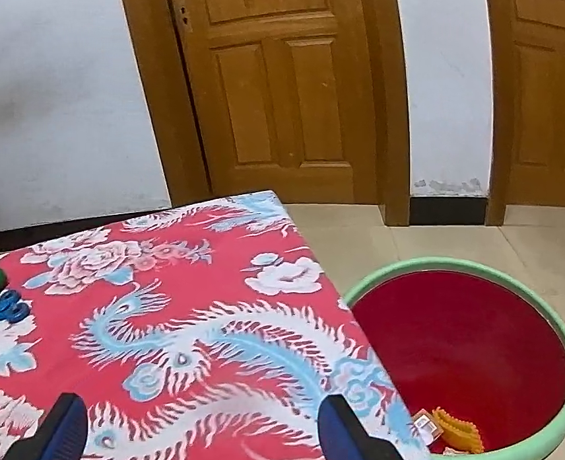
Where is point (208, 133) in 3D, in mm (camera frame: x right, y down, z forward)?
(-325, -448, 1819)

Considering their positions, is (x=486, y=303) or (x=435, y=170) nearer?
(x=486, y=303)

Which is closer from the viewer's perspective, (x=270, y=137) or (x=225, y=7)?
(x=225, y=7)

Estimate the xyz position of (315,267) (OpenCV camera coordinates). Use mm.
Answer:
(32, 35, 389)

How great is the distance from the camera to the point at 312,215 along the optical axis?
1.78m

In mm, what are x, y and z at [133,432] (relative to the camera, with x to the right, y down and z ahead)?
(-95, 132, 228)

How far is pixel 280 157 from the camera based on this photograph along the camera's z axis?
5.998 ft

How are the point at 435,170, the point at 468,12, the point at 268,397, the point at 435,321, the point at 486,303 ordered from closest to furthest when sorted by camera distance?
the point at 268,397
the point at 486,303
the point at 435,321
the point at 468,12
the point at 435,170

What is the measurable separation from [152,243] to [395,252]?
114.9 cm

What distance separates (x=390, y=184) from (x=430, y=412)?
120.1 cm

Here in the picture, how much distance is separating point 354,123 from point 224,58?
0.62 meters

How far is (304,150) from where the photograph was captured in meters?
1.79

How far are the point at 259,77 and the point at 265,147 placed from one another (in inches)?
12.68

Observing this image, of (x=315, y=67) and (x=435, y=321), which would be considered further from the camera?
(x=315, y=67)

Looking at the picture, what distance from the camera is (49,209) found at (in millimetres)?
1744

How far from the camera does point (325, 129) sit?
1.73 m

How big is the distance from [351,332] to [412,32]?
1.35 metres

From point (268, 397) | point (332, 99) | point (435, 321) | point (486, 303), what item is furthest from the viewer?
point (332, 99)

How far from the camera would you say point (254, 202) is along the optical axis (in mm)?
547

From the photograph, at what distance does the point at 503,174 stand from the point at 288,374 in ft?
5.17

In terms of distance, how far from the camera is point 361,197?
6.047 feet

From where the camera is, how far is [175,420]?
23.6 centimetres

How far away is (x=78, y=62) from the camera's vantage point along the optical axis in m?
1.41
